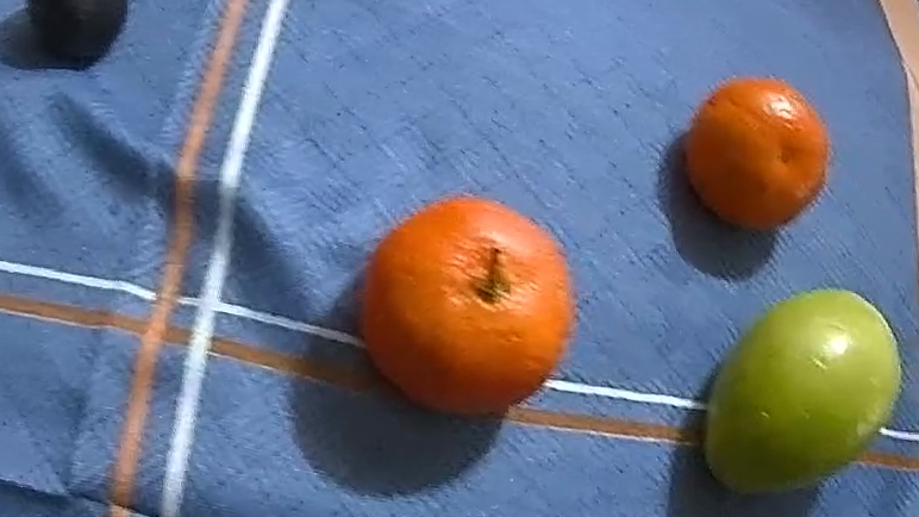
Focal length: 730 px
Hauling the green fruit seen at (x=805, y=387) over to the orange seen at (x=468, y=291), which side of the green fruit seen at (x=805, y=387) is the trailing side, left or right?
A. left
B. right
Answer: B.
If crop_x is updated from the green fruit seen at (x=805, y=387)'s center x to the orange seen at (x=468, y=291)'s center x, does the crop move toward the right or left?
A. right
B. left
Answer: B.
